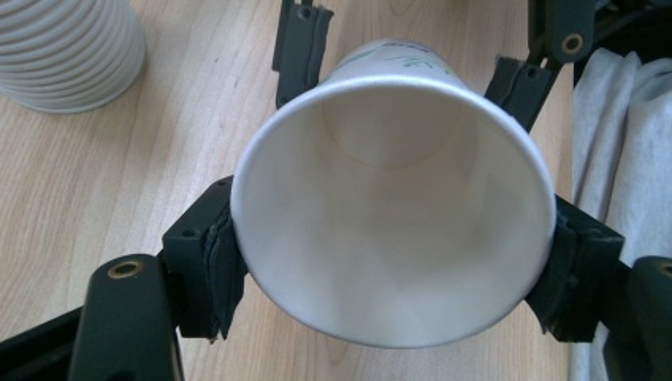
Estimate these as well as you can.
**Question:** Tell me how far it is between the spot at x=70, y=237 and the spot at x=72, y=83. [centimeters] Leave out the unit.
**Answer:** 6.9

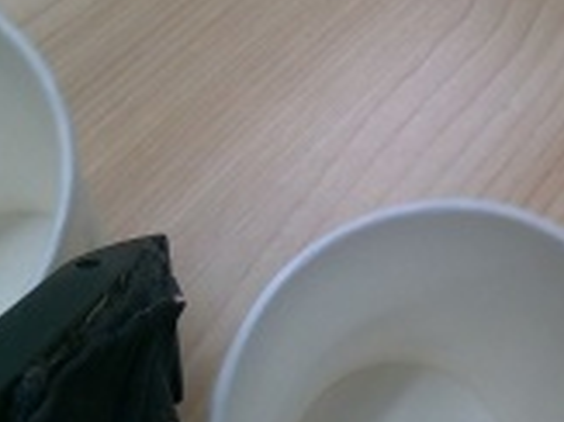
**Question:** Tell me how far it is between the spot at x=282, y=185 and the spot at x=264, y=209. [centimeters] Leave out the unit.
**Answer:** 0.8

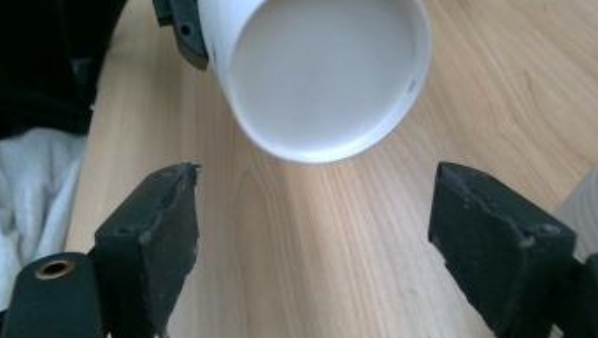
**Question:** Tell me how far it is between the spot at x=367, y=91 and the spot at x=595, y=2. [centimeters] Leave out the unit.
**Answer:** 34.8

